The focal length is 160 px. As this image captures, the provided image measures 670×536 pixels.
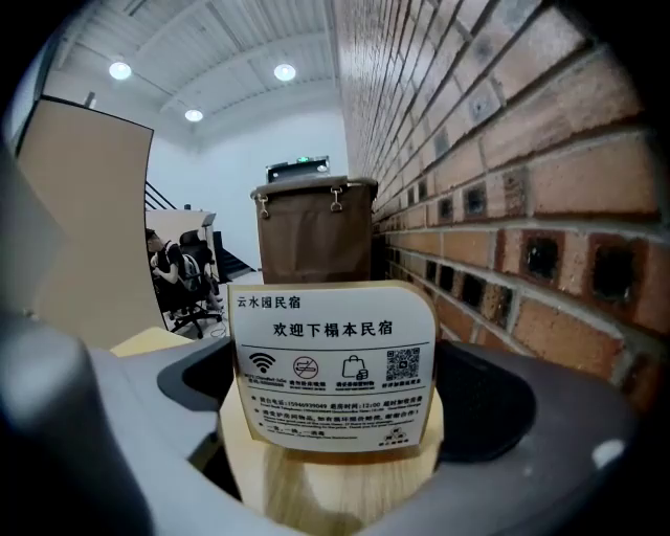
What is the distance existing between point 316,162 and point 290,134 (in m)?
1.375

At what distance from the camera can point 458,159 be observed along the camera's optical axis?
175mm

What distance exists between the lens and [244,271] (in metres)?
4.511

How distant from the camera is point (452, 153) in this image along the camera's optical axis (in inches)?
7.18

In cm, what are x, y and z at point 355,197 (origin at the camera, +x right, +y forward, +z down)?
(6.5, 41.9, -18.8)

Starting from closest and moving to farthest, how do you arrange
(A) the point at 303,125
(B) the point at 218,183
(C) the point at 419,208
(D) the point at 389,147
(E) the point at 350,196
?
1. (C) the point at 419,208
2. (E) the point at 350,196
3. (D) the point at 389,147
4. (A) the point at 303,125
5. (B) the point at 218,183

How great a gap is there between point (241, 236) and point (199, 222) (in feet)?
6.210

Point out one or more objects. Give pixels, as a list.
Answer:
- card stand (332, 366)

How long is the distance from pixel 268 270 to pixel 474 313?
0.537 metres

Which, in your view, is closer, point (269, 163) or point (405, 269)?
point (405, 269)

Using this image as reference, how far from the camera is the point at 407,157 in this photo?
35.2 centimetres

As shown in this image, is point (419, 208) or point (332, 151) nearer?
point (419, 208)

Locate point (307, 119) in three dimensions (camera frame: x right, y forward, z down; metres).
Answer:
(-0.798, 3.947, -4.611)

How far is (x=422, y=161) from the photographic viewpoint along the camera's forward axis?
0.284m

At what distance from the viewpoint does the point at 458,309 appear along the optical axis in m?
0.211

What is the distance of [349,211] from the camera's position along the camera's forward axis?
427 millimetres

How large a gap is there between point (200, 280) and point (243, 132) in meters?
5.778

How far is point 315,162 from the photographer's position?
4282mm
